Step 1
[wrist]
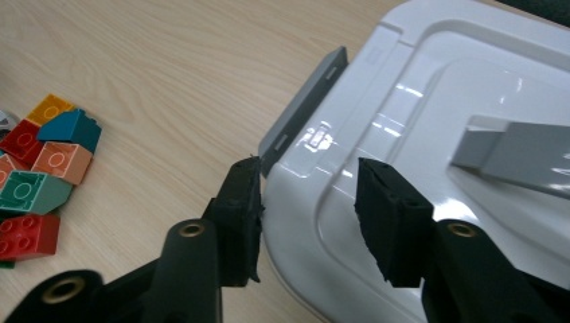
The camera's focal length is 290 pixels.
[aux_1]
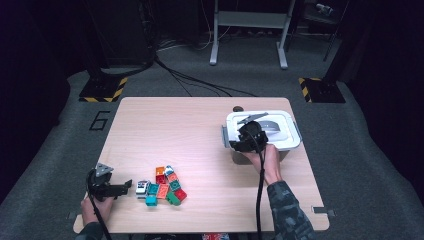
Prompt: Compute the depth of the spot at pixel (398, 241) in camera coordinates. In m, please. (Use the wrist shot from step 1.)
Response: 0.073m

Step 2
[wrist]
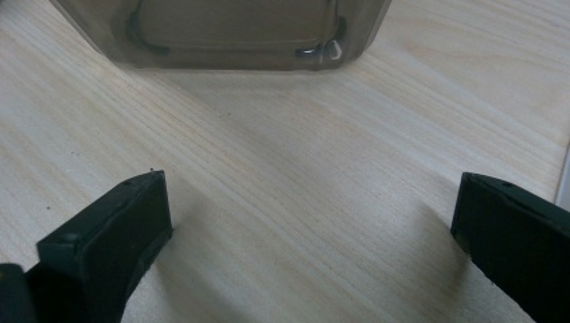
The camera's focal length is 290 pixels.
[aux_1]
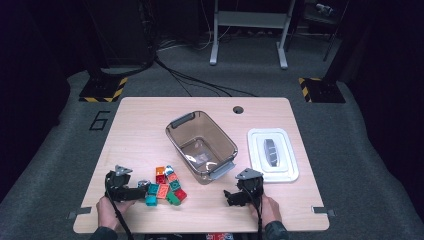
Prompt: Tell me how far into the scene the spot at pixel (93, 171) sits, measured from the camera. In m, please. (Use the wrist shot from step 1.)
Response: 0.268m

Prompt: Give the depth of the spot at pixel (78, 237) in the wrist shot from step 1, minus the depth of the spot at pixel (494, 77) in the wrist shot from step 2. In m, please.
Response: 0.116m

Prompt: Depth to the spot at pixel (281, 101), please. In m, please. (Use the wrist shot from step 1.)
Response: 0.291m

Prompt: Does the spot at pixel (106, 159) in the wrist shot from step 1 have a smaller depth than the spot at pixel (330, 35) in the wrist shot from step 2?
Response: No

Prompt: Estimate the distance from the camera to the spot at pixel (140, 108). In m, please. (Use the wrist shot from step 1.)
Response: 0.296m

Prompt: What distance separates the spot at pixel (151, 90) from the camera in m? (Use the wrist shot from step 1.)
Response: 0.304m

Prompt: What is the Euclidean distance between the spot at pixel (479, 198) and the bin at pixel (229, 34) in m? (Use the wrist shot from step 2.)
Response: 0.123m

